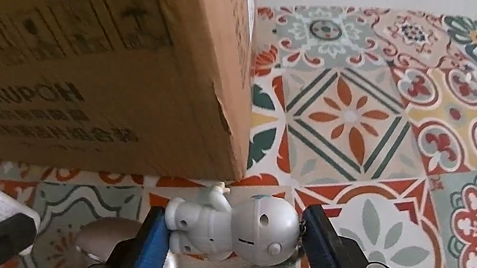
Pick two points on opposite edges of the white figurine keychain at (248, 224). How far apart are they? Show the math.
True span ≈ 4.9 cm
Edges: (165, 214), (299, 231)
Span in pixels = √((299 − 165)² + (231 − 214)²) = 135 px
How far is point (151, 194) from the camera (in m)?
0.19
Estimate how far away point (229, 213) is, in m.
0.11
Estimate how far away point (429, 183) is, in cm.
16.8
